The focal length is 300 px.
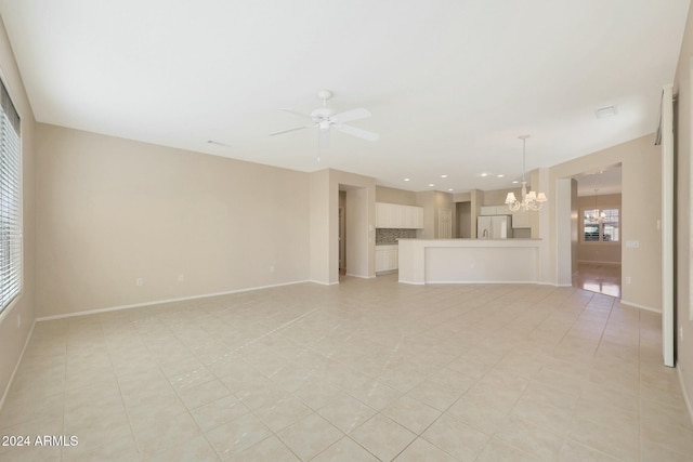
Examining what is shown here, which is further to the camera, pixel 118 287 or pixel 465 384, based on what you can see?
pixel 118 287

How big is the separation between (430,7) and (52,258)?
5.45 m

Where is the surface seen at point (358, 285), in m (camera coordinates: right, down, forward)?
(0.28, 1.24, 6.83)

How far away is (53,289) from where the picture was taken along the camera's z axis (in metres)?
4.16

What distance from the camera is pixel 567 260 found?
6645 mm

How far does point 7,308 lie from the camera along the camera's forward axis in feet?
7.95

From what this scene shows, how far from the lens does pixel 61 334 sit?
11.7ft

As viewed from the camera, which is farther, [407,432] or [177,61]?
[177,61]

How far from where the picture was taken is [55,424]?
192 cm

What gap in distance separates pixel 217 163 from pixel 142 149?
1.20m

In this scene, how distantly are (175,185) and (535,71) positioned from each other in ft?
17.7

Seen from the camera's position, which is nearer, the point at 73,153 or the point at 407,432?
the point at 407,432

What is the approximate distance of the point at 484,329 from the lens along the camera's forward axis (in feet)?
12.2

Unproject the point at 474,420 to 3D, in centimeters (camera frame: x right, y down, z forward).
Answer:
(83, 123, 194)

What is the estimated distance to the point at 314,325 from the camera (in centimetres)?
391

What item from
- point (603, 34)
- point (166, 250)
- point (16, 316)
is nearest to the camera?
point (603, 34)

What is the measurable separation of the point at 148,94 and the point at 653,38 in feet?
15.2

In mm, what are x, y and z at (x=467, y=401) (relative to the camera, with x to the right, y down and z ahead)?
(864, 1225, 2143)

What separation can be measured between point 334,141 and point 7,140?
3673mm

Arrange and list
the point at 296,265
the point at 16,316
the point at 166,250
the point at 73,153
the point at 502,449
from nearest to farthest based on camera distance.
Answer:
the point at 502,449, the point at 16,316, the point at 73,153, the point at 166,250, the point at 296,265

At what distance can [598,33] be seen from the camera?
225 cm

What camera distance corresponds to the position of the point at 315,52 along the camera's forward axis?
2494 mm

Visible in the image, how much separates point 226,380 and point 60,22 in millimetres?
2987
